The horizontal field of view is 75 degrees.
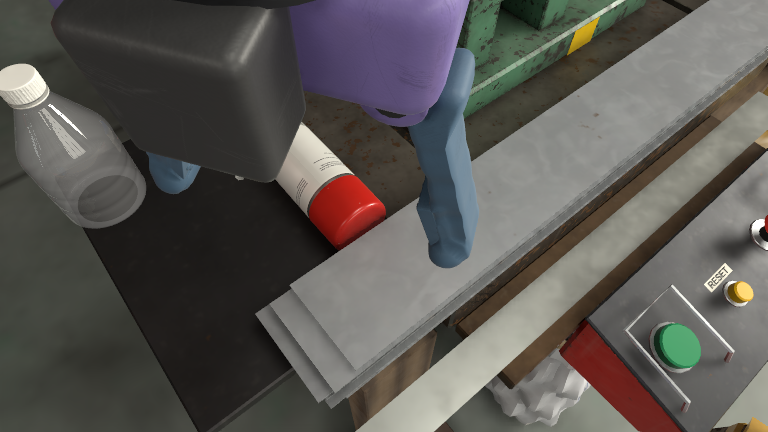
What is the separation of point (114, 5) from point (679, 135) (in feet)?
2.571

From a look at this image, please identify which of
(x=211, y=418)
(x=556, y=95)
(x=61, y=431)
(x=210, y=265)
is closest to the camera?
(x=211, y=418)

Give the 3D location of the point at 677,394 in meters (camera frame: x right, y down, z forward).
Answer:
(0.313, 0.190, 0.539)

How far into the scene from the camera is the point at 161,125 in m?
0.093

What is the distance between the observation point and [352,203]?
0.477 metres

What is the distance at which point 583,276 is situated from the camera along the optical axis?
2.001ft

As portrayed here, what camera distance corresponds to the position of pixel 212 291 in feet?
1.634

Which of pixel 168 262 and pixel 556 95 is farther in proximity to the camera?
pixel 556 95

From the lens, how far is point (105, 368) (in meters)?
1.318

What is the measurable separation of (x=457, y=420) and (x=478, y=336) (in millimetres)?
774

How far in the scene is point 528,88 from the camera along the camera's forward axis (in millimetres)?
658

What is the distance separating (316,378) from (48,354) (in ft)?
4.125

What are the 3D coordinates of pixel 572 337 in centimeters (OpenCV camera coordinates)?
(22.9, 14.7, 61.4)

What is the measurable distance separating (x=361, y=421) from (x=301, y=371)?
36.6 cm

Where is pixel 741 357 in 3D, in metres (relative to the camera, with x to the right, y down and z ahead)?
(0.401, 0.159, 0.567)

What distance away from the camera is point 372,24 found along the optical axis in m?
0.086

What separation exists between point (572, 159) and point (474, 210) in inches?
15.56

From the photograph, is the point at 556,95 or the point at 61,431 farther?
the point at 61,431

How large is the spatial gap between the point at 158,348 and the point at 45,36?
2185 millimetres

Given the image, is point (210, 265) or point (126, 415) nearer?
point (210, 265)

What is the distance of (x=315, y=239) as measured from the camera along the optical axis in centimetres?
53.1

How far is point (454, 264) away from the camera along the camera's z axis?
0.632ft

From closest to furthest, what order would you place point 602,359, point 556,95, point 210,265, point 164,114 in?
point 164,114
point 210,265
point 602,359
point 556,95
